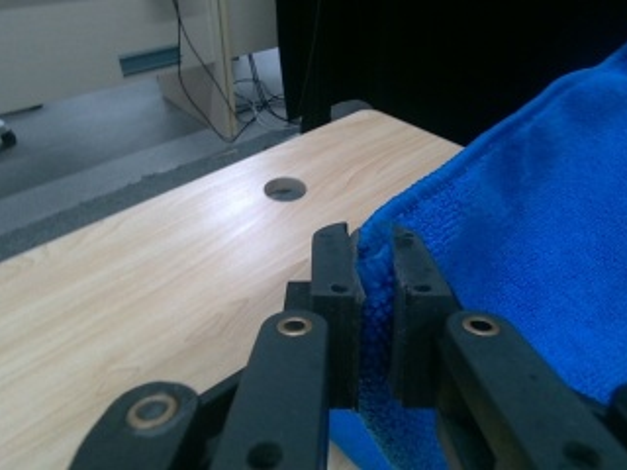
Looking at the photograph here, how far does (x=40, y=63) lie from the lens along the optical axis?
119.5 centimetres

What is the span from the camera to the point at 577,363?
165 mm

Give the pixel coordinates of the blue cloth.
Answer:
(569, 226)

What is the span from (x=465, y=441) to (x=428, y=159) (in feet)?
1.72

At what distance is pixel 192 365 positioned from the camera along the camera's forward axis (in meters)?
0.32

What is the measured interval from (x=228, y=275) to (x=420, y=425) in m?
0.31

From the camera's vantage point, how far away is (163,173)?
5.062ft

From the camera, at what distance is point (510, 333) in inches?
2.66

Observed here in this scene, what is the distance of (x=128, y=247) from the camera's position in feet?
1.34

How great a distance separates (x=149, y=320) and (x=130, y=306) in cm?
2.4

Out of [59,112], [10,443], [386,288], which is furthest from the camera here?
[59,112]

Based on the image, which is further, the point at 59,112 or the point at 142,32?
the point at 59,112

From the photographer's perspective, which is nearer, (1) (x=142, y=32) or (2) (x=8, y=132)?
(1) (x=142, y=32)

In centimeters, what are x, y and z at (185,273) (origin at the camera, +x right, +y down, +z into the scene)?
(-11.7, 3.5, 38.7)

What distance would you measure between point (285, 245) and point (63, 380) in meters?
0.21

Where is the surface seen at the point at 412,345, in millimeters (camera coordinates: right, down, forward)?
(18, 20, 78)

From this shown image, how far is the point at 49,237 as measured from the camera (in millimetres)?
1263

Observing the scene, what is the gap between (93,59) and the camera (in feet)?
4.20
